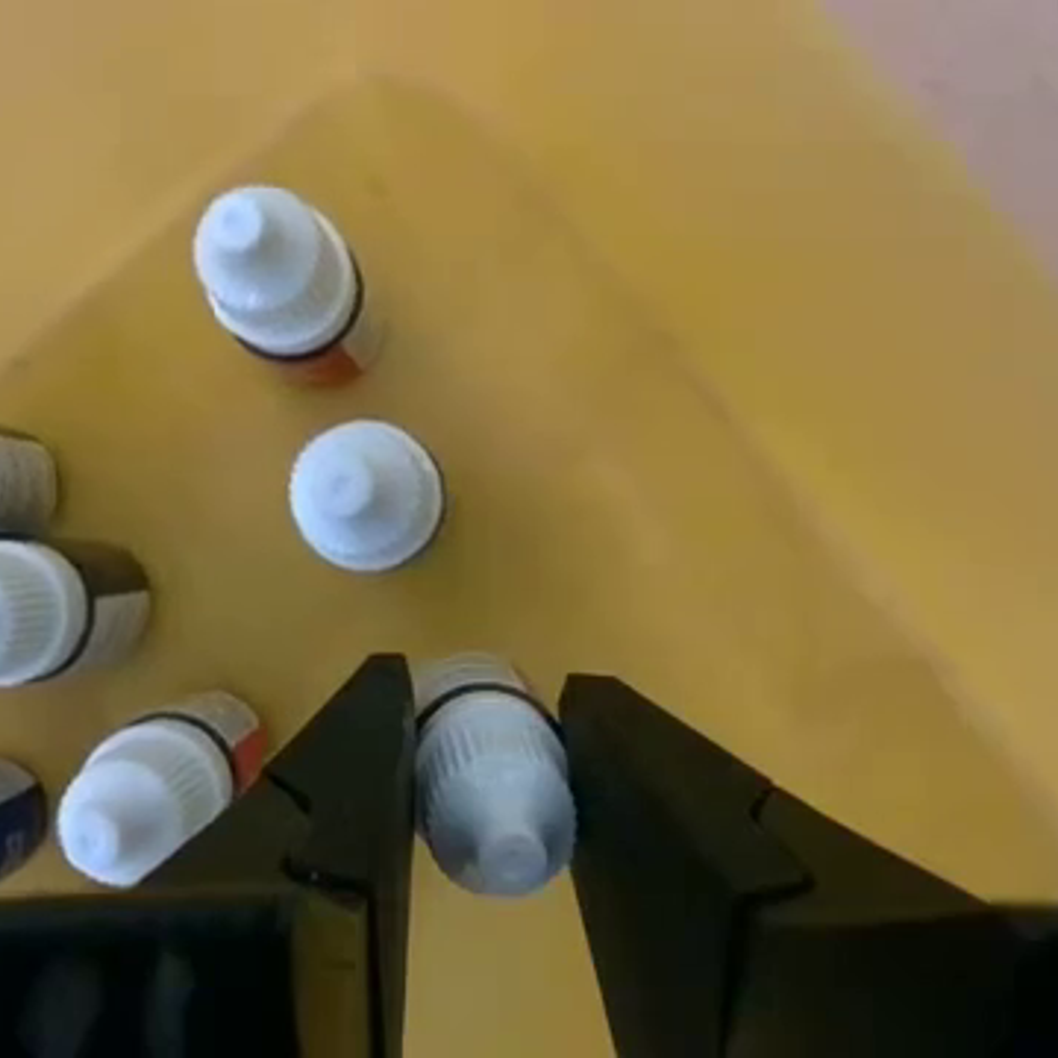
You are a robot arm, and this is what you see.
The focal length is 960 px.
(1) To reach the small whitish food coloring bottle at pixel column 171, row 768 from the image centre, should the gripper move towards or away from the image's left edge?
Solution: towards
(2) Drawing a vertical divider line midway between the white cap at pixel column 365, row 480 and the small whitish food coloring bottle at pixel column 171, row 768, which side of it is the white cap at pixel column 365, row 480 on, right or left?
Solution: right
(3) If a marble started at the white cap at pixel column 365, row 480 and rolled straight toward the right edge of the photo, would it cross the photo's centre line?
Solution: yes
